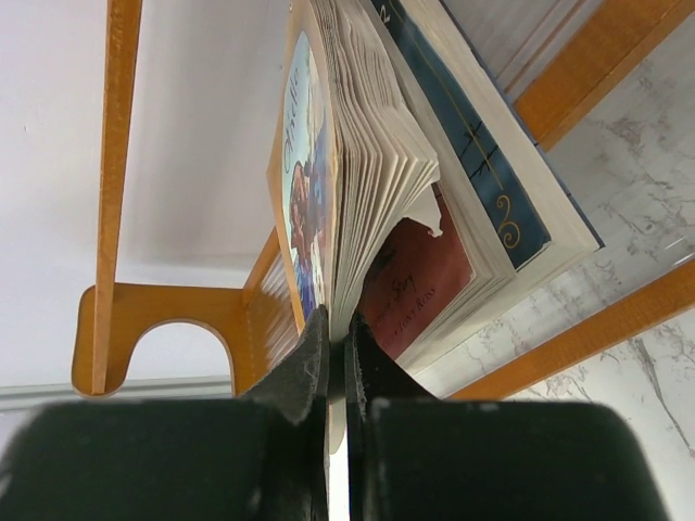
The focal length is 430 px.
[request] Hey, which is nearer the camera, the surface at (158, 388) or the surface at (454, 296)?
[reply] The closer one is the surface at (454, 296).
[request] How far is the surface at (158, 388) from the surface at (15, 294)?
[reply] Roughly 322mm in a straight line.
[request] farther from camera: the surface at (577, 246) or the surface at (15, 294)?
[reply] I'd go with the surface at (15, 294).
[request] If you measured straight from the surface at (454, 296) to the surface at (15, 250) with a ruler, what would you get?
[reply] 418mm or so.
